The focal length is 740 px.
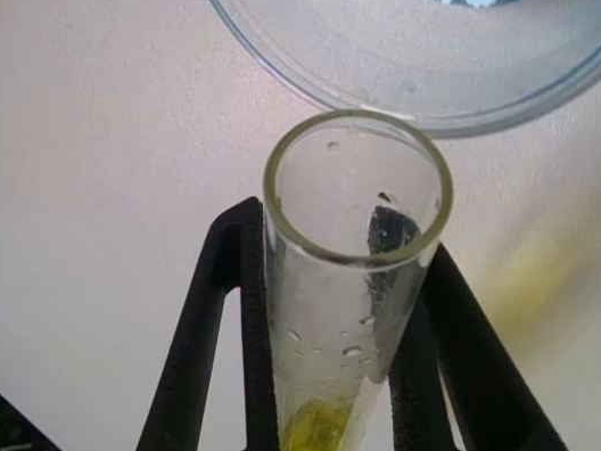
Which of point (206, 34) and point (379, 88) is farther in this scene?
point (206, 34)

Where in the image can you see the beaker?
(269, 21)

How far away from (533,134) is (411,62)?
3.7cm

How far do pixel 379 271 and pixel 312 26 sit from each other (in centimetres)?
7.5

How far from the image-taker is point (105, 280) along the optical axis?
0.312 m

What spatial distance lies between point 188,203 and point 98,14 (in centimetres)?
6.7

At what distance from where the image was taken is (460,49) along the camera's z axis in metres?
0.157

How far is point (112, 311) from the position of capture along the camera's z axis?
323 mm

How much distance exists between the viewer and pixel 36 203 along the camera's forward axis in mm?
308

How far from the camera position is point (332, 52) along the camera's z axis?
15.0 cm

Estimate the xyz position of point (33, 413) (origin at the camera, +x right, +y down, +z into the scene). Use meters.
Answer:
(-0.169, 0.119, 0.450)

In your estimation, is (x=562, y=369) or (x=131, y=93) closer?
(x=562, y=369)

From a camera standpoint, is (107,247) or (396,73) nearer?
(396,73)

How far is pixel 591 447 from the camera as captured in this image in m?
0.210

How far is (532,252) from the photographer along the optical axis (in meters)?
0.186

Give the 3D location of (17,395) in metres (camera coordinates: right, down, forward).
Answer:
(-0.178, 0.107, 0.448)

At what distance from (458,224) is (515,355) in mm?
43

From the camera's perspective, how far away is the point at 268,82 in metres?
0.204
